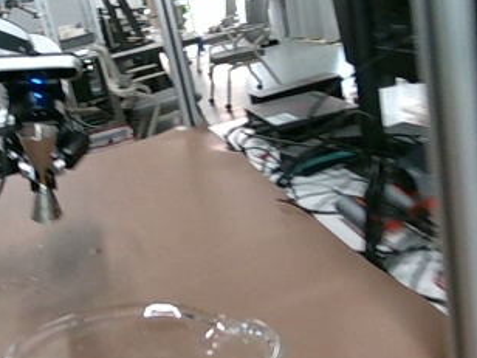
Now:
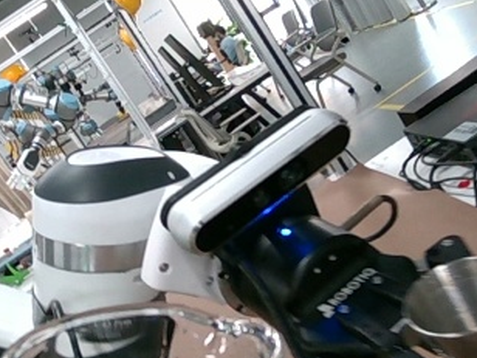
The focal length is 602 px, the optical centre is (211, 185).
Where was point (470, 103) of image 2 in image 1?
[297, 101]
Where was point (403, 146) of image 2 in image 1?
[242, 121]
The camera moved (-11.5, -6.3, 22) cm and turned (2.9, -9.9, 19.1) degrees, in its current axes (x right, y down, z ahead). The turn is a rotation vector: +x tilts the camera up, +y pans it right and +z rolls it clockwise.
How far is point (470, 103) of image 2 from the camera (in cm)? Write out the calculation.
Match in image 1: (297, 101)
Lens distortion: small
With the camera's turn undone = (297, 101) rotated by (-2.9, 9.9, -19.1) degrees = (375, 87)
Shift in x = 375 - 470 = -95 px
Pixels from centre = 375 - 211 = 164 px
Depth = (focal length * move right - pixels from centre * move ahead) / shift = (602 * (-11.5) - 164 * 22) / (-95) = (-6923 - 3608) / (-95) = -10531 / (-95) = 110.9 cm
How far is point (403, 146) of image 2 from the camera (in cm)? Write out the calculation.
Match in image 1: (242, 121)
Lens distortion: small
With the camera's turn undone = (242, 121) rotated by (-2.9, 9.9, -19.1) degrees = (328, 126)
Shift in x = 328 - 403 = -75 px
Pixels from centre = 328 - 211 = 117 px
Depth = (focal length * move right - pixels from centre * move ahead) / shift = (602 * (-11.5) - 117 * 22) / (-75) = (-6923 - 2574) / (-75) = -9497 / (-75) = 126.6 cm
